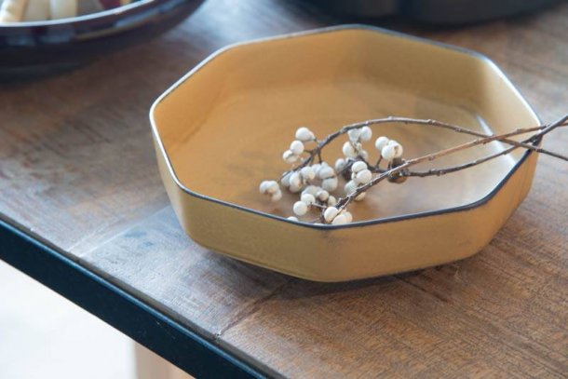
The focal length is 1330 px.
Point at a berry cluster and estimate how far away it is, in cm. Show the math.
Pixel: (328, 175)
Edges: (270, 197), (400, 145)
Apparent span = √((400 - 270)² + (197 - 145)²) = 140 px
True span ≈ 7.8 cm
Distance from the camera = focal length × true span / apparent span = 1330 × 7.8 / 140 = 74.1 cm
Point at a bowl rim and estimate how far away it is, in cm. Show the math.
Pixel: (361, 222)
Edges: (152, 124), (540, 121)
Apparent span = √((540 - 152)² + (124 - 121)²) = 388 px
True span ≈ 19.4 cm
Distance from the camera = focal length × true span / apparent span = 1330 × 19.4 / 388 = 66.5 cm
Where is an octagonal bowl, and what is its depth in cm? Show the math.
Pixel: (323, 99)
Edges: (155, 146), (535, 155)
Apparent span = √((535 - 155)² + (155 - 146)²) = 380 px
True span ≈ 22.4 cm
Distance from the camera = focal length × true span / apparent span = 1330 × 22.4 / 380 = 78.4 cm
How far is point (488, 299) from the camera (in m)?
0.688
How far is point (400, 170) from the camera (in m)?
0.701
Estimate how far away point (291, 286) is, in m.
0.696
